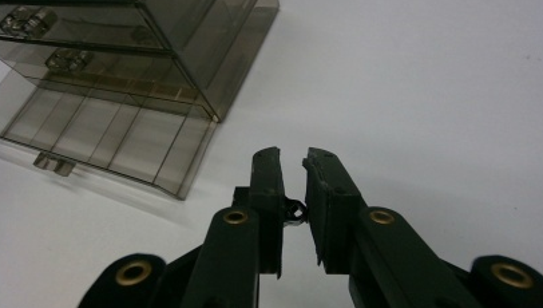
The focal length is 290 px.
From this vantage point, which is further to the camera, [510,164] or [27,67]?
[27,67]

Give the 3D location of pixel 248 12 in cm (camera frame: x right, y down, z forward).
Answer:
(-1.8, -10.7, 22.0)

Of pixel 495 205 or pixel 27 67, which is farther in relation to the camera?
pixel 27 67

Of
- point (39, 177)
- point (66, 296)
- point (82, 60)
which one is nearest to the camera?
point (66, 296)

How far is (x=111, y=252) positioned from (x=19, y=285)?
71 millimetres

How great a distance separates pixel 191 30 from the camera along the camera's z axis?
16.7 cm

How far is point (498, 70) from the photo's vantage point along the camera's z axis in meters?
0.19

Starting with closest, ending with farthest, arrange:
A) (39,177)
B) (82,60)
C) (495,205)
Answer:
(495,205), (82,60), (39,177)

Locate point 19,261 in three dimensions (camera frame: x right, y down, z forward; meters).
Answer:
(-0.182, 0.078, 0.206)

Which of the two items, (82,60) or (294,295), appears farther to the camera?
(82,60)

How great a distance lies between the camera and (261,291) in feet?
0.53

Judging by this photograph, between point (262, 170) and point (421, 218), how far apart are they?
116 millimetres

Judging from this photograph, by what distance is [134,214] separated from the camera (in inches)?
7.95

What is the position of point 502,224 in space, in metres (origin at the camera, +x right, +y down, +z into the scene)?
(0.118, 0.036, 0.149)

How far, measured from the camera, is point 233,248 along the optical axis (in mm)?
59

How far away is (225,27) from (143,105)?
10.0 centimetres

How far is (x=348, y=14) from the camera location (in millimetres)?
245

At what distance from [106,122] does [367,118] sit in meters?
0.22

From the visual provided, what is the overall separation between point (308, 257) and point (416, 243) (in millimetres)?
109

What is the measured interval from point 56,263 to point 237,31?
20.7cm

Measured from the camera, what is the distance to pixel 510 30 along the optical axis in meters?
0.20

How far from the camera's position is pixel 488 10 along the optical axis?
0.21 metres

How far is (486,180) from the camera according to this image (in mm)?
160
